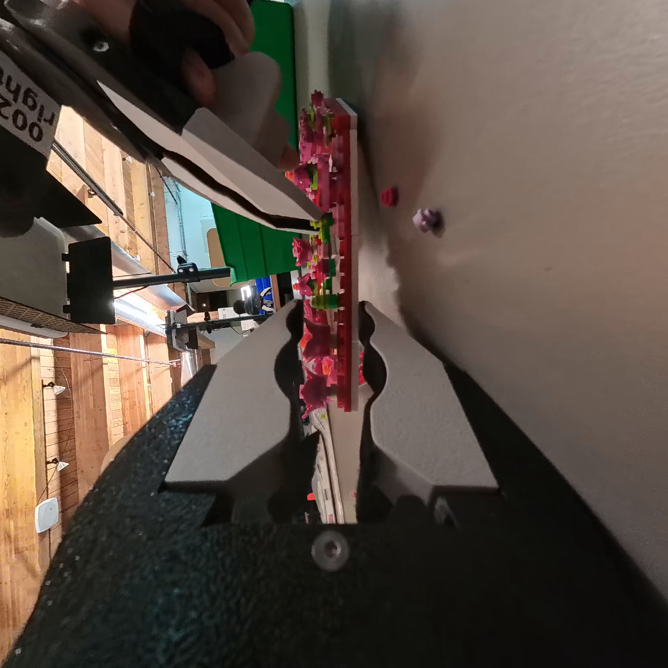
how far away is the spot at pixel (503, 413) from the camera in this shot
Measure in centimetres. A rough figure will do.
8cm
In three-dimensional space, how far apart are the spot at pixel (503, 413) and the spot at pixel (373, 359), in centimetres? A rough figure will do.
4cm
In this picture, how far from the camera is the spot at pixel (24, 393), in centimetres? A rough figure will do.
283cm
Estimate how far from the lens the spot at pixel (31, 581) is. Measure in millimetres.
2629mm
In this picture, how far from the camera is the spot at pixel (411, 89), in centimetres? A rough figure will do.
10cm
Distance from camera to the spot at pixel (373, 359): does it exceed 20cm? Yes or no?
no
